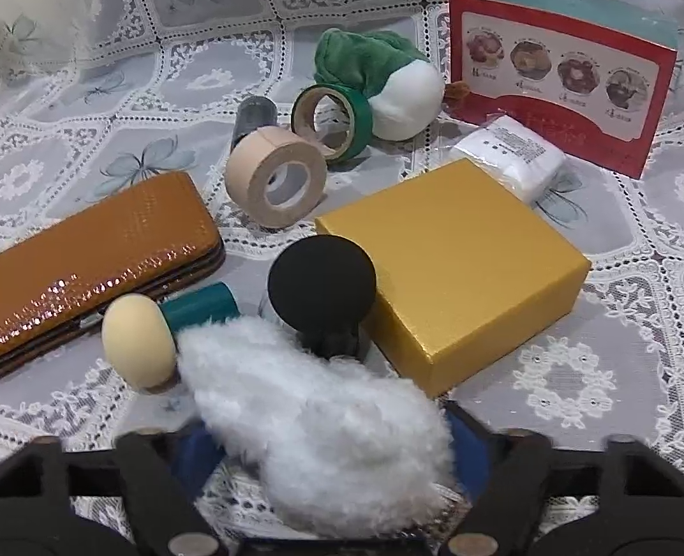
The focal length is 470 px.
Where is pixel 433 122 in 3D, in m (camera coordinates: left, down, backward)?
(-0.062, -0.105, -0.307)

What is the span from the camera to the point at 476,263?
0.181 meters

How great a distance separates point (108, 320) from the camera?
17.9 centimetres

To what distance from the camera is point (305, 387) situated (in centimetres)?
12.1

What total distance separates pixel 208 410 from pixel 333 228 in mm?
98

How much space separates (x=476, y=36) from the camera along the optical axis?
259mm

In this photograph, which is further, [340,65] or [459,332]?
[340,65]

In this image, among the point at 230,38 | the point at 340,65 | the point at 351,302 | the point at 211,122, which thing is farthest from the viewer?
the point at 230,38

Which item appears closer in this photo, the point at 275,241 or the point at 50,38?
the point at 275,241

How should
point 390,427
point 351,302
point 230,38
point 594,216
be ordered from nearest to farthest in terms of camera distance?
point 390,427
point 351,302
point 594,216
point 230,38

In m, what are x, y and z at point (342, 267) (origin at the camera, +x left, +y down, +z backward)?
(0.000, -0.004, -0.161)

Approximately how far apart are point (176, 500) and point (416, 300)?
0.121 metres

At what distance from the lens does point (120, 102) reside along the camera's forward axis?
365mm

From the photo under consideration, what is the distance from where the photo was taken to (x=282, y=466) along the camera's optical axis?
116 mm

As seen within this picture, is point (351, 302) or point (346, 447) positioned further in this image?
point (351, 302)

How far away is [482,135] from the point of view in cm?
24.8

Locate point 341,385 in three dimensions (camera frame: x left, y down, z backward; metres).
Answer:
(0.000, 0.028, -0.121)

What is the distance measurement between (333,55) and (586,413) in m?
0.229

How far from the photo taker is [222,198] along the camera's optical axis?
0.273 m

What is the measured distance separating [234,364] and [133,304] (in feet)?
0.235

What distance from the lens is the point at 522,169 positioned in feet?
0.761

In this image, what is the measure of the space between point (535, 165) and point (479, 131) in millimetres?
37

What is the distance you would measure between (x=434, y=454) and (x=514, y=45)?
9.54 inches
